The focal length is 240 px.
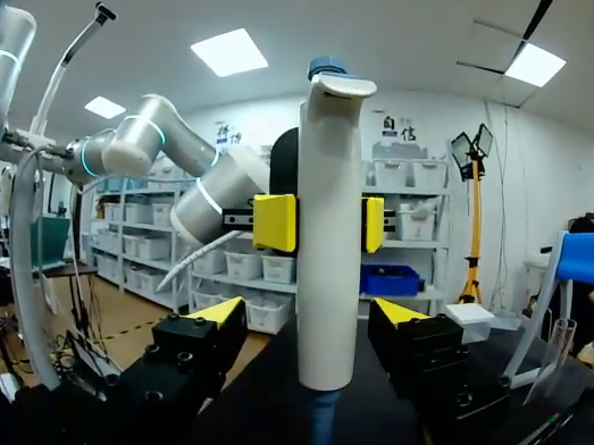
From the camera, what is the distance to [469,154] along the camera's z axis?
4.628ft

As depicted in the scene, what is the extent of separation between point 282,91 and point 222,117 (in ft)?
2.865

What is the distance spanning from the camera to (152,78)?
82.87 inches

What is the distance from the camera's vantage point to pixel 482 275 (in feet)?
6.181

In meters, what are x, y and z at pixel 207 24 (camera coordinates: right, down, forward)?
(-0.788, -1.650, 1.395)

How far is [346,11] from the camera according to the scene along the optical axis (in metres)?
1.263

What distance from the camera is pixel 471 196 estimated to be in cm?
196.8

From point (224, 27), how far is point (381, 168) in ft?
5.979

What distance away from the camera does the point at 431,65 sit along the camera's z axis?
1693 millimetres

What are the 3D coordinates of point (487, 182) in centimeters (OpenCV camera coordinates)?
(200.6, -41.1, 191.5)

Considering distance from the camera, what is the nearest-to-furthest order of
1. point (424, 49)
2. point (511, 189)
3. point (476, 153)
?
1. point (476, 153)
2. point (424, 49)
3. point (511, 189)

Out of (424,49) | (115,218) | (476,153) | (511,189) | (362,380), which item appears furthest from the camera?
(115,218)

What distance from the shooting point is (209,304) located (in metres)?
2.087

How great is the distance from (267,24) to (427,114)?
1871mm

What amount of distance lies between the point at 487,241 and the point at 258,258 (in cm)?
230.7

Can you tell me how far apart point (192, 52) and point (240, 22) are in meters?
0.666

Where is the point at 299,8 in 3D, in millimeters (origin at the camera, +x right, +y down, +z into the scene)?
(-10, -1612, 1273)

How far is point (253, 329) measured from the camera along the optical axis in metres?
1.995

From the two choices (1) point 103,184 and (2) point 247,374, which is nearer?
(2) point 247,374

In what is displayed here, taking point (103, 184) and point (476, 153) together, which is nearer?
point (476, 153)

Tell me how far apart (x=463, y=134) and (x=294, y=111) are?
183.3 cm

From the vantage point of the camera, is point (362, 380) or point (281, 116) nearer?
point (362, 380)

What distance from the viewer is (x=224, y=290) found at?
232.9 centimetres
